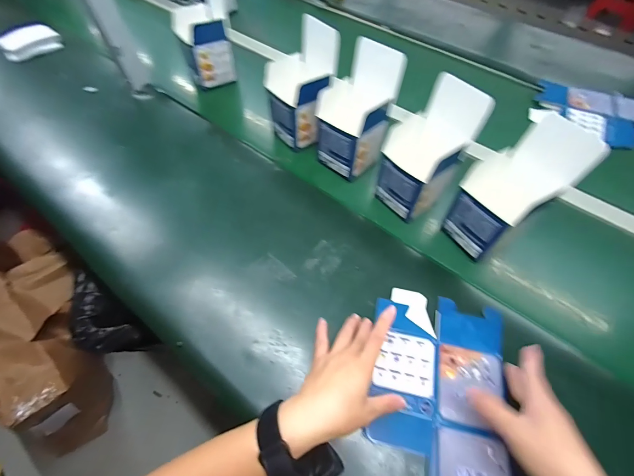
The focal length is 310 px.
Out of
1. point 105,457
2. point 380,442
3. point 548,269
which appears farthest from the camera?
point 548,269

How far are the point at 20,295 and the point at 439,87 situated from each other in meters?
1.206

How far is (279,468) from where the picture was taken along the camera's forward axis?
0.267m

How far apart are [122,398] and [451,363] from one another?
1.024 meters

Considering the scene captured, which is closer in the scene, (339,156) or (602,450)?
(602,450)

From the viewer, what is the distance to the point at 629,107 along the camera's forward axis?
1.990 feet

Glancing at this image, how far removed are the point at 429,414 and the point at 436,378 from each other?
4.1 centimetres

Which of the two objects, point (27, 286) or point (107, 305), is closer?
point (107, 305)

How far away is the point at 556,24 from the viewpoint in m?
1.842

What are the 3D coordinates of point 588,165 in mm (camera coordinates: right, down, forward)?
(308, -82, 341)

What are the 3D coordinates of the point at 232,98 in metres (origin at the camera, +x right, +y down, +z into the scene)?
(-0.190, -0.318, 0.702)

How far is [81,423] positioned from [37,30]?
3.253 ft

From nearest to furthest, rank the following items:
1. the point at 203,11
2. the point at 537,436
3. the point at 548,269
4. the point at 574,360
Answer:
the point at 537,436, the point at 574,360, the point at 203,11, the point at 548,269

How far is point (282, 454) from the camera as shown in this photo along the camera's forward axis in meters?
0.269

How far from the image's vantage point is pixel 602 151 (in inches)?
12.91

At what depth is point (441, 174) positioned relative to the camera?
45.8 cm

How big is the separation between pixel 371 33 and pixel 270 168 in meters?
0.572

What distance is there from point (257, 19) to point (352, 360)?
1026 millimetres

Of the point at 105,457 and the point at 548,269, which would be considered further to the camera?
the point at 548,269

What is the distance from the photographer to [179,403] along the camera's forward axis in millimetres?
973

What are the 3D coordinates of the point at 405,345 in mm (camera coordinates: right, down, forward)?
(112, 135, 387)

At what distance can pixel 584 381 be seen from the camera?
0.375 metres

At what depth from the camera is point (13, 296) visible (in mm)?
905
